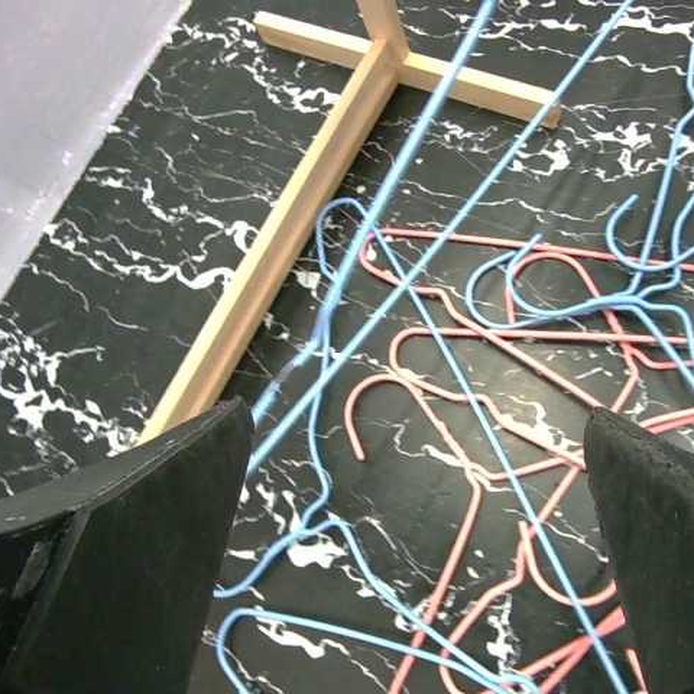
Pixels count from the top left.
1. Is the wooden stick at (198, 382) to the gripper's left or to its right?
Left.
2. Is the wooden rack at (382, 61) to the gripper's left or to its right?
Left.
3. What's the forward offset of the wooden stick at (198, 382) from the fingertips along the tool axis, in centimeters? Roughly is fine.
Roughly 14 cm.
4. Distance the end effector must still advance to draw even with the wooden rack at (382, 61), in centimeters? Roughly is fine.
Roughly 35 cm.
